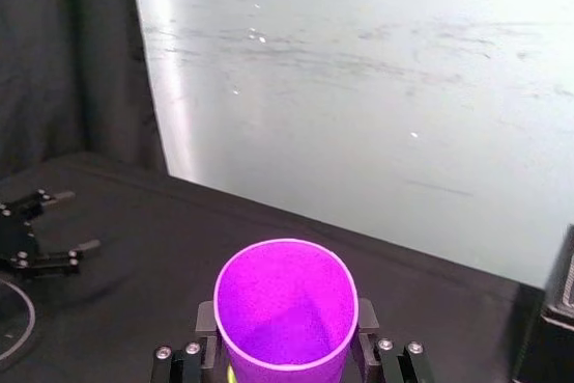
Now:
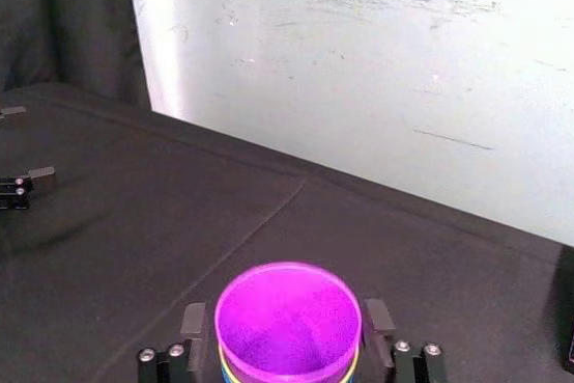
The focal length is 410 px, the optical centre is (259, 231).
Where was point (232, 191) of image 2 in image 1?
[240, 247]
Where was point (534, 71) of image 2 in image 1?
[497, 129]
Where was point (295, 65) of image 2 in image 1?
[293, 127]
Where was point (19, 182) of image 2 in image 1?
[72, 254]
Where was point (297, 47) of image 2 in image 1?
[294, 111]
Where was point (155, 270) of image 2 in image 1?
[179, 318]
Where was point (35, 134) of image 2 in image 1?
[71, 201]
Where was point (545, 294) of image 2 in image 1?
[501, 327]
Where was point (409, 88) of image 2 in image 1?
[393, 144]
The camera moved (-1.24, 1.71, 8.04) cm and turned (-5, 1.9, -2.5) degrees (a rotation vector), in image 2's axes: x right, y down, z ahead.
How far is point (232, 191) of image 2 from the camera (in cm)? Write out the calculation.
Match in image 1: (240, 247)
Lens distortion: small
Corrected for the turn = (240, 247) rotated by (5, -1.9, 2.5) degrees = (226, 210)
Parallax in y = 210 - 191 = 19 px
Pixels from centre = 210 - 231 = -21 px
Depth = (focal length * move down - pixels from centre * move ahead) / parallax = (410 * 1.71 - (-21) * 8.04) / 19 = (701.1 - (-168.84)) / 19 = 869.94 / 19 = 45.8 cm
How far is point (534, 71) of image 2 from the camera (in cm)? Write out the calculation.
Match in image 1: (497, 129)
Lens distortion: small
Corrected for the turn = (497, 129) rotated by (5, -1.9, 2.5) degrees = (490, 103)
Parallax in x = 490 - 534 = -44 px
Pixels from centre = 490 - 259 = 231 px
Depth = (focal length * move right - pixels from centre * move ahead) / parallax = (410 * (-1.24) - 231 * 8.04) / (-44) = (-508.4 - 1857.24) / (-44) = -2365.64 / (-44) = 53.8 cm
